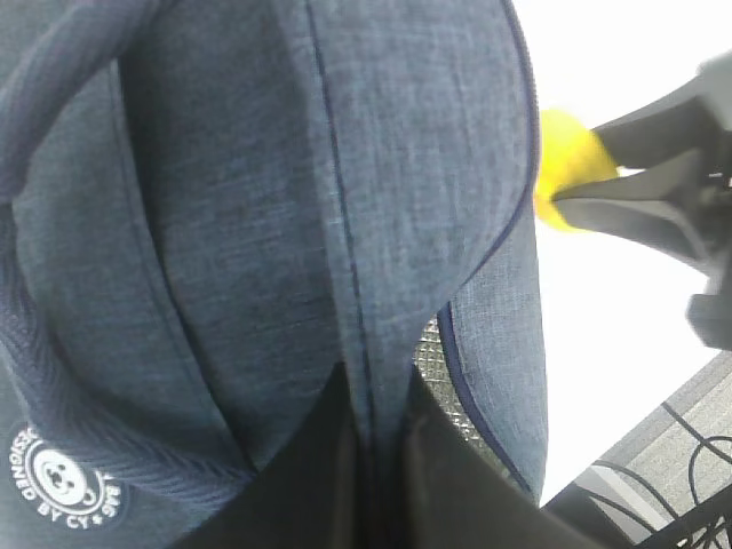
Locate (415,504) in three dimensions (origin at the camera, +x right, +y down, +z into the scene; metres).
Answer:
(0.006, 0.032, 0.072)

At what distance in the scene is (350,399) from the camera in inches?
3.89

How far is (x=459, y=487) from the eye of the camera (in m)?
0.07

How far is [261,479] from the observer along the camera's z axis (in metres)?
0.08

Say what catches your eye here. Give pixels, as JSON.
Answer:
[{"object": "fabric", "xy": [287, 172]}, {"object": "lemon", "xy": [566, 166]}]

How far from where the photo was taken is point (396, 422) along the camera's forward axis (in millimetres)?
96

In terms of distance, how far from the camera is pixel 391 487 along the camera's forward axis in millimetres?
94

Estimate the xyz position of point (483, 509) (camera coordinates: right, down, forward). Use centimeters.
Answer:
(1.4, 3.1, 6.9)

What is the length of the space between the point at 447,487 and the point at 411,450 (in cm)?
1.2

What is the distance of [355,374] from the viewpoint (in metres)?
0.09

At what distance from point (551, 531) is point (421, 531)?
15 mm

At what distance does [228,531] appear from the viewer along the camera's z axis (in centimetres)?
6.3

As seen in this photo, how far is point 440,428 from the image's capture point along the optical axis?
0.09 meters
